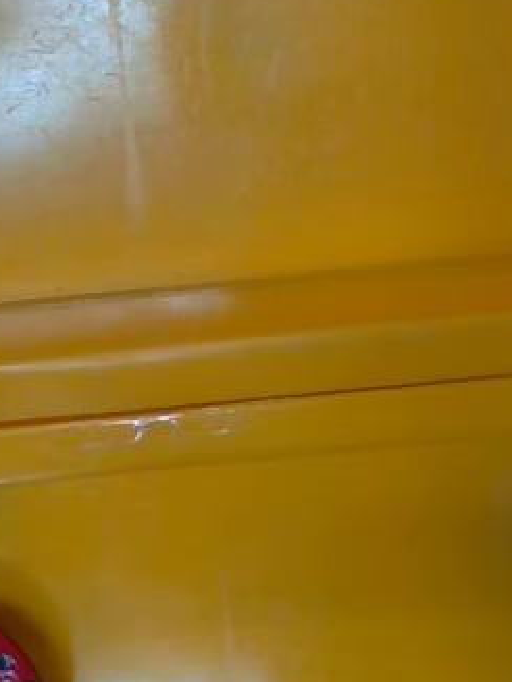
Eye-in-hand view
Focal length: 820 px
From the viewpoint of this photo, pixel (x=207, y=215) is 9.9in away.
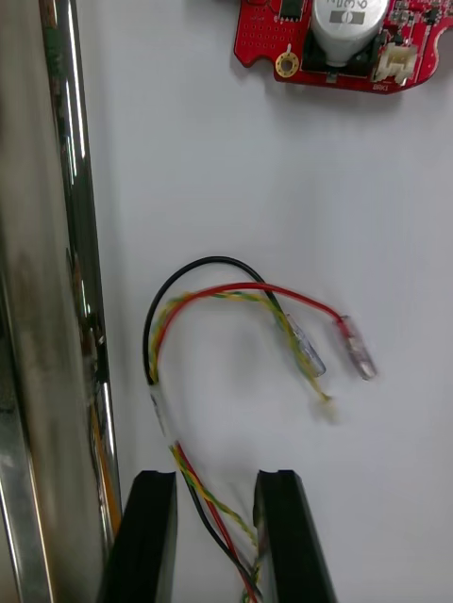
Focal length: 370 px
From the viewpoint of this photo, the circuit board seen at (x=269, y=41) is 3.8in away.
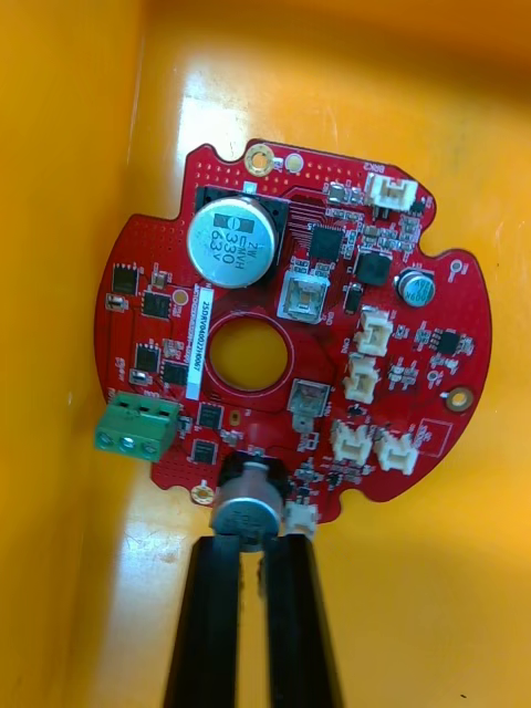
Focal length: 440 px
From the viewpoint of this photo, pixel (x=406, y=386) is 4.4in away.
